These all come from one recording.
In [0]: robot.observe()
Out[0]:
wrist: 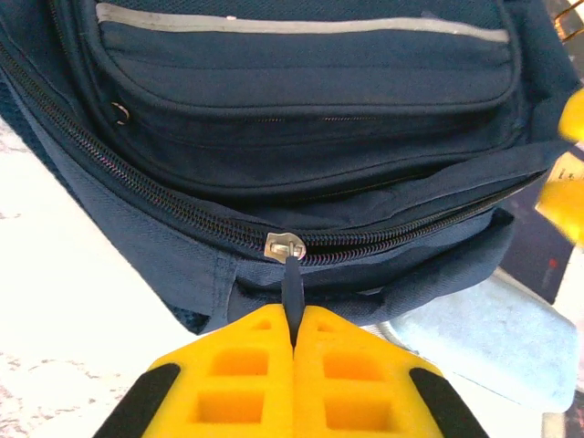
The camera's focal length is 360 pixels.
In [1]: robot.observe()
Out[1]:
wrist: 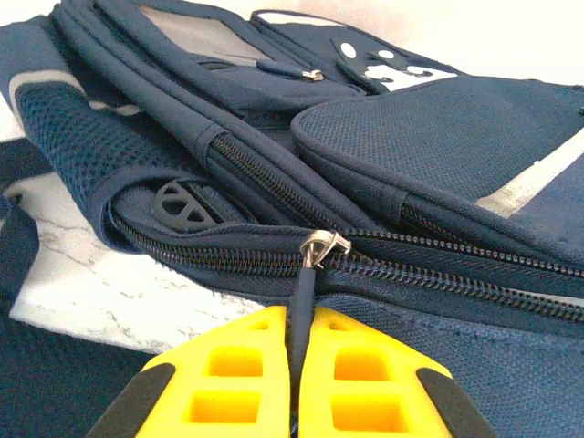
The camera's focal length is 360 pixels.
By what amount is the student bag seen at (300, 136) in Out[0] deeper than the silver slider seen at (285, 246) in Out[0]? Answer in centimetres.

5.2

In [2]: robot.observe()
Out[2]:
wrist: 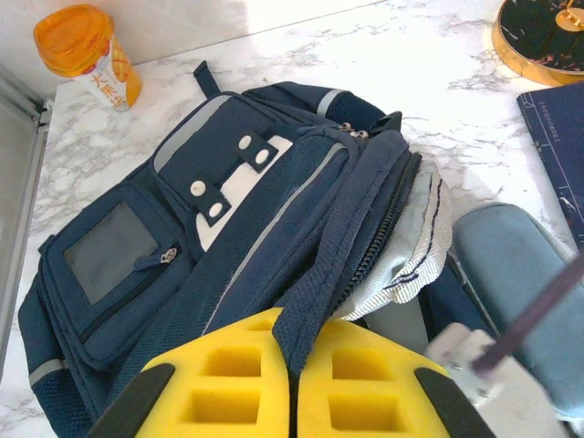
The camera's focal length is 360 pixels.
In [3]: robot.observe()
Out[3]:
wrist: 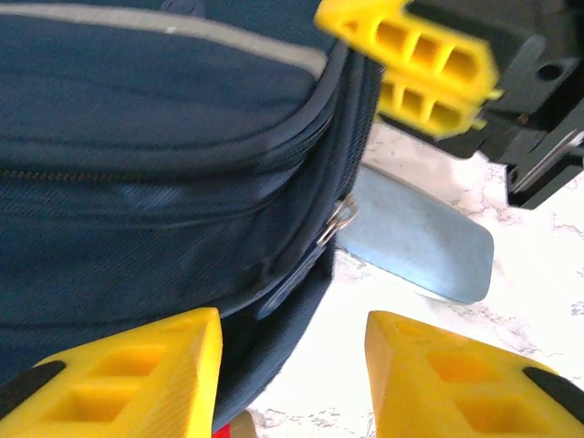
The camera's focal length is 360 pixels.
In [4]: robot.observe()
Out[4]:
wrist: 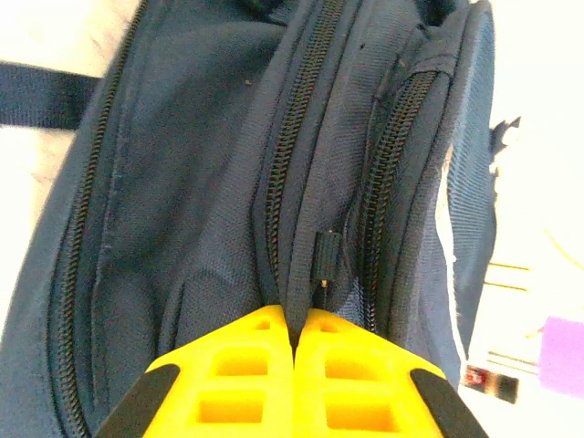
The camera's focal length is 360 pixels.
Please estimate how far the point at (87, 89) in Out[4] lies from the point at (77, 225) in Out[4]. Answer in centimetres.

7.2

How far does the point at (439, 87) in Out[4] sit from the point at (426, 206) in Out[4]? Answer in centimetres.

3.2

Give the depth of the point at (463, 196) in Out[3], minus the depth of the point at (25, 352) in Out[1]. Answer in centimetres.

21.0

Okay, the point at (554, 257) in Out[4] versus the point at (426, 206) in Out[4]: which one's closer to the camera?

point at (426, 206) in Out[4]

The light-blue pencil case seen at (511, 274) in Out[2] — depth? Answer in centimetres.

29.7

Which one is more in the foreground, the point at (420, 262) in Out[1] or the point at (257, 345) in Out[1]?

point at (257, 345) in Out[1]

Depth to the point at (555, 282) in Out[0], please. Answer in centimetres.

29.3

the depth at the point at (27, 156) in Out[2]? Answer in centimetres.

53.8

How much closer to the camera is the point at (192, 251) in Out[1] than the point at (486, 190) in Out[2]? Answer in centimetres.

25.4

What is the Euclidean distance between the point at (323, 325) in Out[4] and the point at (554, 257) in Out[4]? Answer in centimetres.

52.0

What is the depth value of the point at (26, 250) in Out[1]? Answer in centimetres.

18.1

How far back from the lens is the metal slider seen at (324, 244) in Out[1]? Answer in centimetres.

9.5

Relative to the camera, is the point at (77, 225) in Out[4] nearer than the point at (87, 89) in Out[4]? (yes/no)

Yes

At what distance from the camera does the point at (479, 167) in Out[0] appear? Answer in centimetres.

16.0

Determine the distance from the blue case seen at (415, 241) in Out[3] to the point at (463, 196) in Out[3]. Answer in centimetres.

13.4

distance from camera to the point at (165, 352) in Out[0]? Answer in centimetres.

19.1

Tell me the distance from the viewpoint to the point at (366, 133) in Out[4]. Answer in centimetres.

9.8

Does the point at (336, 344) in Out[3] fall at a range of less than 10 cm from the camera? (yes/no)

No

